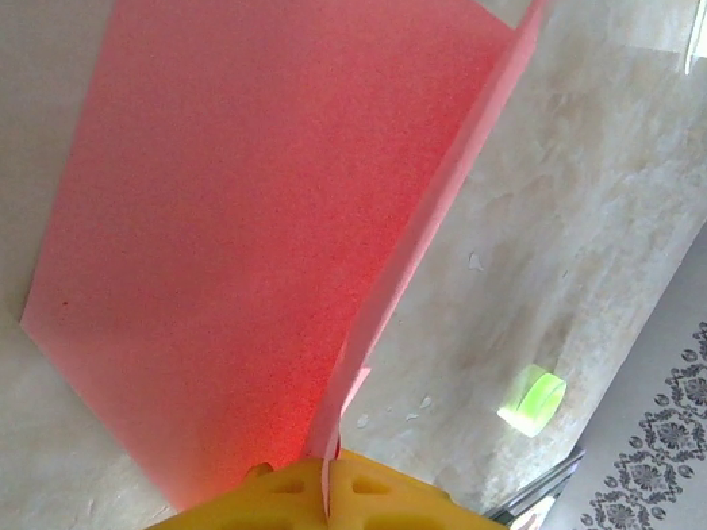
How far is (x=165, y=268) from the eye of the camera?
11.0 centimetres

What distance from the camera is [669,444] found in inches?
23.97

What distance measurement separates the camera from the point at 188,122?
0.101 metres

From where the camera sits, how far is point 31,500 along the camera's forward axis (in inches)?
4.45

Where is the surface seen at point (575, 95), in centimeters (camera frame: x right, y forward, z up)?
(8.8, 21.9, 6.7)

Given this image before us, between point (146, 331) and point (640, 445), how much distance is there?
669mm

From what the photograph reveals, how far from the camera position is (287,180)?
0.119 m

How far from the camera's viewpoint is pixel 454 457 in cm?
31.5

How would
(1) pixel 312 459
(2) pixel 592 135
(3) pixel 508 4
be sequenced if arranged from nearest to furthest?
(1) pixel 312 459 < (3) pixel 508 4 < (2) pixel 592 135

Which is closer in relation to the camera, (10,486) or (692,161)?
(10,486)

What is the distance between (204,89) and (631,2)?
19.4 cm

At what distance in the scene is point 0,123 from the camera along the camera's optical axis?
8.1 centimetres

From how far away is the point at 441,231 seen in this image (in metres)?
0.190

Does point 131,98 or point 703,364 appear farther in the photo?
point 703,364

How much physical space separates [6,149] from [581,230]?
0.910ft

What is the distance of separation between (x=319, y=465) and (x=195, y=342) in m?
0.047

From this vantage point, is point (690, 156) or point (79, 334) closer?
point (79, 334)

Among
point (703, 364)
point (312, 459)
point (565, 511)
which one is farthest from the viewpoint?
point (565, 511)

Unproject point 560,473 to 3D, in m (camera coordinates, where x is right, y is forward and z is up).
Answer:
(0.241, 0.618, -0.244)

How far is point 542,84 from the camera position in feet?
0.645

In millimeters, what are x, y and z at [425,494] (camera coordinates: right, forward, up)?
(11, 77, -34)

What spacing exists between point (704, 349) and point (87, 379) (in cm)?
66.0

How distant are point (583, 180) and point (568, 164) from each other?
0.088 ft
